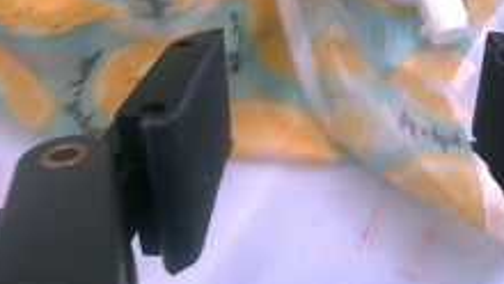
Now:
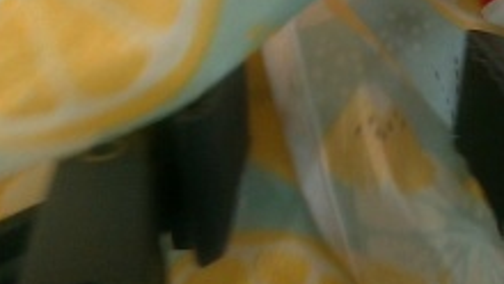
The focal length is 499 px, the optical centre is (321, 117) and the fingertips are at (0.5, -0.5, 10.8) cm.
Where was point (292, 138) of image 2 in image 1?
[293, 51]
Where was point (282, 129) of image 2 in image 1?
[288, 46]
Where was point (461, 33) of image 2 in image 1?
[379, 11]
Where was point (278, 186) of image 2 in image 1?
[283, 77]
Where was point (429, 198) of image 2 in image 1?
[365, 80]
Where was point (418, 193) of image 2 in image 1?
[359, 78]
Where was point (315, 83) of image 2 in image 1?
[307, 23]
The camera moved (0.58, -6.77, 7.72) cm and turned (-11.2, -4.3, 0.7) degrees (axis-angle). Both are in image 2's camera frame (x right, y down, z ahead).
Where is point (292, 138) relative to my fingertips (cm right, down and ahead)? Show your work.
In image 1: (293, 51)
Lens distortion: small
Corrected for the turn = (293, 51) rotated by (11.2, 4.3, -0.7) degrees = (329, -52)
Disparity in y = -52 - 138 = -190 px
Pixels from centre = -52 - 117 = -169 px
Depth = (focal length · move down - pixels from centre · move ahead) / disparity = (499 · (-6.77) - (-169) · 7.72) / (-190) = (-3378.23 - (-1304.68)) / (-190) = -2073.55 / (-190) = 10.9 cm
Right of the camera = (x - centre x) · depth / focal length = (292 - 321) · 10.9 / 499 = -0.6 cm
Down from the camera = (y - centre y) · depth / focal length = (138 - 117) · 10.9 / 499 = 0.5 cm
Offset = (right, down, depth) - fingertips = (-0.6, 0.5, 10.9) - (0.5, -0.5, 10.8) = (-1.1, 1.0, 0.1) cm
Between the fingers? yes
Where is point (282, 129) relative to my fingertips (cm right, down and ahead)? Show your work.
In image 1: (288, 46)
Lens distortion: small
Corrected for the turn = (288, 46) rotated by (11.2, 4.3, -0.7) degrees = (323, -57)
Disparity in y = -57 - 129 = -186 px
Pixels from centre = -57 - 117 = -174 px
Depth = (focal length · move down - pixels from centre · move ahead) / disparity = (499 · (-6.77) - (-174) · 7.72) / (-186) = (-3378.23 - (-1343.28)) / (-186) = -2034.95 / (-186) = 10.9 cm
Right of the camera = (x - centre x) · depth / focal length = (282 - 321) · 10.9 / 499 = -0.9 cm
Down from the camera = (y - centre y) · depth / focal length = (129 - 117) · 10.9 / 499 = 0.3 cm
Offset = (right, down, depth) - fingertips = (-0.9, 0.3, 10.9) - (0.5, -0.5, 10.8) = (-1.4, 0.8, 0.1) cm
Between the fingers? yes
